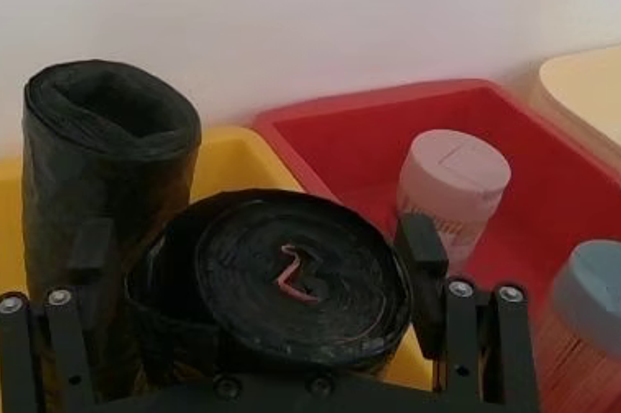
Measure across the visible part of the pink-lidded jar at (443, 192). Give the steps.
Actual span ≈ 5.0 cm
Opposite edges: (402, 170), (488, 217)
Span in the image = sqrt((488 - 402)^2 + (217 - 170)^2) = 98 px
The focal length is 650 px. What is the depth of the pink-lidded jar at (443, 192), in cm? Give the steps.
Depth = focal length * actual span / span in the image = 650 * 5.0 / 98 = 33.2 cm
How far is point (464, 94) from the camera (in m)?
0.434
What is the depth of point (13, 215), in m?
0.297
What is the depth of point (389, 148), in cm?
42.5
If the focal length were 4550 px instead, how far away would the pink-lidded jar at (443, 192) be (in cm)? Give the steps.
Depth = focal length * actual span / span in the image = 4550 * 5.0 / 98 = 232.1 cm
